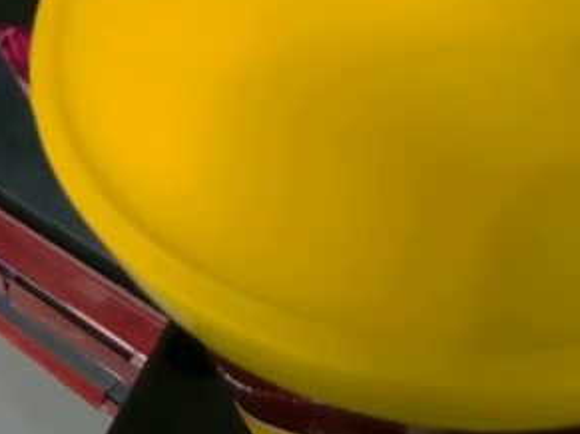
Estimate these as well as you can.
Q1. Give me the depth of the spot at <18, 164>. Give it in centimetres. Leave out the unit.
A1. 43

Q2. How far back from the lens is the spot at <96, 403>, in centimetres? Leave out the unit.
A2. 129

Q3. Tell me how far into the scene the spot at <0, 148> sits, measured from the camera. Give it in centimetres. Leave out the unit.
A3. 44

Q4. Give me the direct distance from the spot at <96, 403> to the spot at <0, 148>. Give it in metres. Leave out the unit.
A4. 0.95

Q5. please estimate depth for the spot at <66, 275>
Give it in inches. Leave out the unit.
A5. 16

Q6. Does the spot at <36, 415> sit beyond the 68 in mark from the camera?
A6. no

